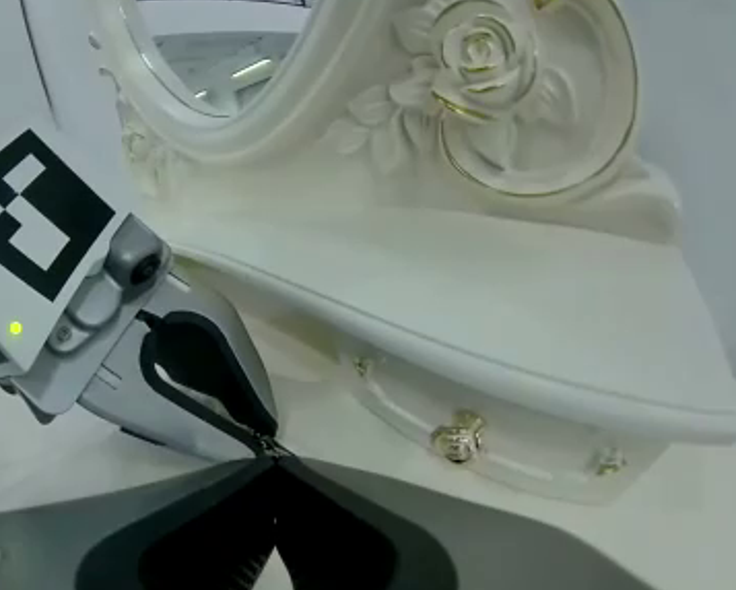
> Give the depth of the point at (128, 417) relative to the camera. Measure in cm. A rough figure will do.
10 cm
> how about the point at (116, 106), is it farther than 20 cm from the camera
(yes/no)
Yes
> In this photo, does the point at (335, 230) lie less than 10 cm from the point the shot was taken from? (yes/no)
No
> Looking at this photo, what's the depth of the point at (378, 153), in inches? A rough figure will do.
9 in
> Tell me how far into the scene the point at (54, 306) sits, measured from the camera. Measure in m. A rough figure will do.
0.07 m
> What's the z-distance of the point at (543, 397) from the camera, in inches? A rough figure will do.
4 in
